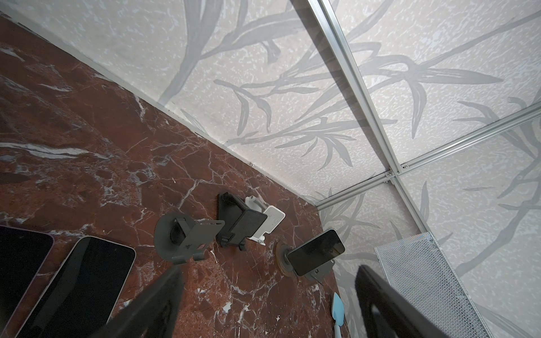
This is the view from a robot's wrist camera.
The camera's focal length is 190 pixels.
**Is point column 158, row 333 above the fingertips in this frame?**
no

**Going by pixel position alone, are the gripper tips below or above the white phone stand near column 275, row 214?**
below

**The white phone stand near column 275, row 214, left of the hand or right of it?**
right

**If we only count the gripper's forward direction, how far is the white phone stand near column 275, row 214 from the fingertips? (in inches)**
12.5

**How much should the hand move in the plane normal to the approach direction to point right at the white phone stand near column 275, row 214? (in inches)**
right by 0.7, then down by 8.8

